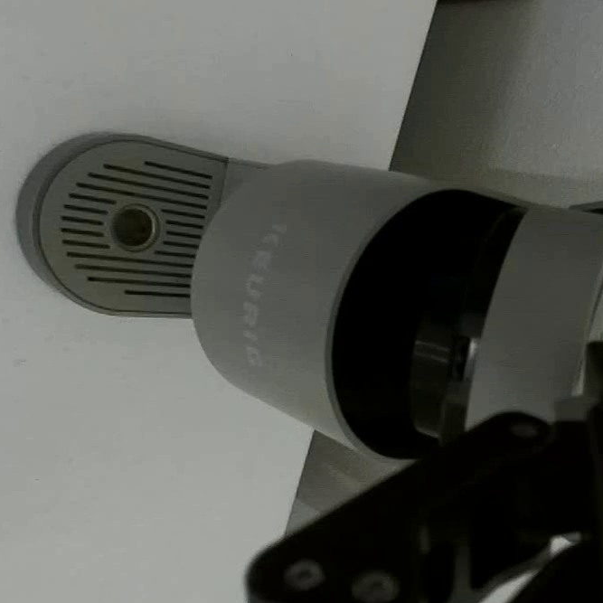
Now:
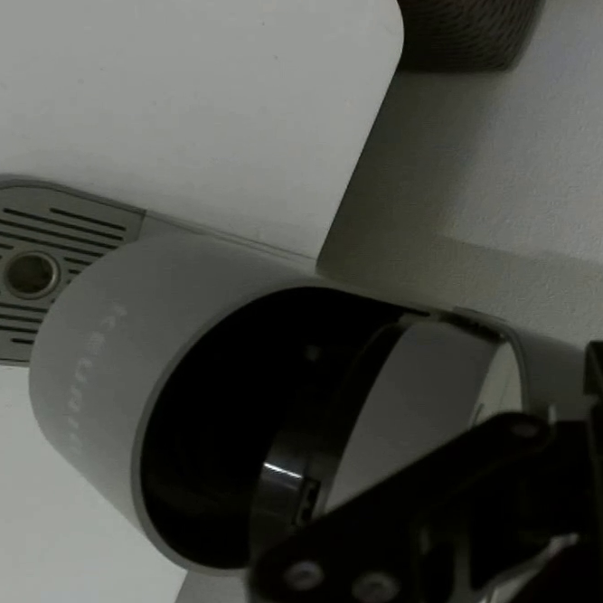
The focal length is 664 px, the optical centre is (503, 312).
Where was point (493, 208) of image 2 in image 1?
[537, 133]
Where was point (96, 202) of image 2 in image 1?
[183, 152]
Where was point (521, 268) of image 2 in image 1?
[573, 189]
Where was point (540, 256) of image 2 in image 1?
[591, 175]
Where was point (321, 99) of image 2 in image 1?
[372, 32]
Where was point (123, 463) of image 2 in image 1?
[312, 364]
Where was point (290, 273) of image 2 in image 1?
[427, 179]
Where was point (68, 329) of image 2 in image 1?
[226, 253]
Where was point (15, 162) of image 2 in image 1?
[105, 118]
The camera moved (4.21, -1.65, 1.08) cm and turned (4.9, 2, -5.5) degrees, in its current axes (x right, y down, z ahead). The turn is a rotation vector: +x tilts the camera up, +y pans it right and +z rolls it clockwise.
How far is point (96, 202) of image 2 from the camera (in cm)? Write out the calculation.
Match in image 1: (183, 152)
Lens distortion: small
Without the rotation = (183, 152) rotated by (-4.9, -2, 5.5) degrees = (175, 178)
Shift in x = 175 - 96 = 79 px
Pixels from centre = 175 - 503 = -328 px
Depth = (focal length * move right - pixels from centre * move ahead) / shift = (664 * 4.21 - (-328) * 1.08) / 79 = (2795.44 - (-354.24)) / 79 = 3149.68 / 79 = 39.9 cm
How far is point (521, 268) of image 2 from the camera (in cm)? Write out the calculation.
Match in image 1: (573, 189)
Lens distortion: small
Without the rotation = (573, 189) rotated by (-4.9, -2, 5.5) degrees = (558, 253)
Shift in x = 558 - 521 = 37 px
Pixels from centre = 558 - 503 = 55 px
Depth = (focal length * move right - pixels from centre * move ahead) / shift = (664 * 4.21 - 55 * 1.08) / 37 = (2795.44 - 59.4) / 37 = 2736.04 / 37 = 73.9 cm
